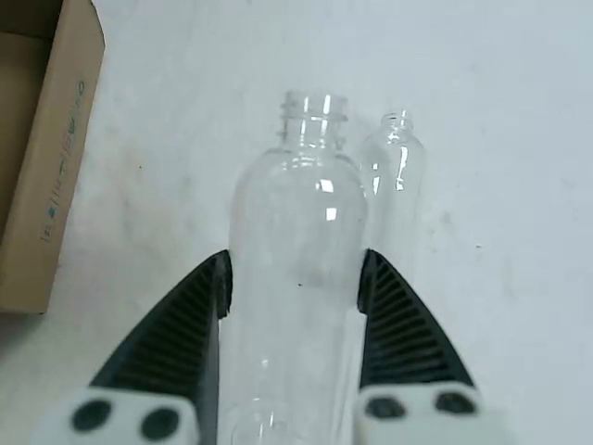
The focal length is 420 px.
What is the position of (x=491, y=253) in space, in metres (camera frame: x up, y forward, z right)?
(-0.019, 0.266, 0.119)

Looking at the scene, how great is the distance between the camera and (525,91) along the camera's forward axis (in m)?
0.308

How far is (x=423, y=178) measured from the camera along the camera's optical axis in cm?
27.2

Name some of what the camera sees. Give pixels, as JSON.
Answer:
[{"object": "clear uncapped bottle", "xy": [297, 212]}]

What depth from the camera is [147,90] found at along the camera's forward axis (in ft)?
0.825

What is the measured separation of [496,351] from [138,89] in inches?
10.37

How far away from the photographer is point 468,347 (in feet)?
0.804

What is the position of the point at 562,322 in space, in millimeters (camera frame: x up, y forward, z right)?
(-62, 263, 162)

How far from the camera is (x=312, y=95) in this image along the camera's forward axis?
10.71 inches

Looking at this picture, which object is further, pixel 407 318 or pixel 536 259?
pixel 536 259

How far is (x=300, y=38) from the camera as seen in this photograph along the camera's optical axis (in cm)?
28.2

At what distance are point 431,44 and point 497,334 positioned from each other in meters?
0.203

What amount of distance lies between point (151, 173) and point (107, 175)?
0.023 m

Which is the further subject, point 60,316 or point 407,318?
point 60,316

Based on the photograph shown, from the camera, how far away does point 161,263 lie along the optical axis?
0.740ft

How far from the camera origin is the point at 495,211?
0.904 ft

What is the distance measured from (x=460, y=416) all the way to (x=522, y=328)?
0.213 metres

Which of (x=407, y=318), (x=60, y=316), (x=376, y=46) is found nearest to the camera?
(x=407, y=318)
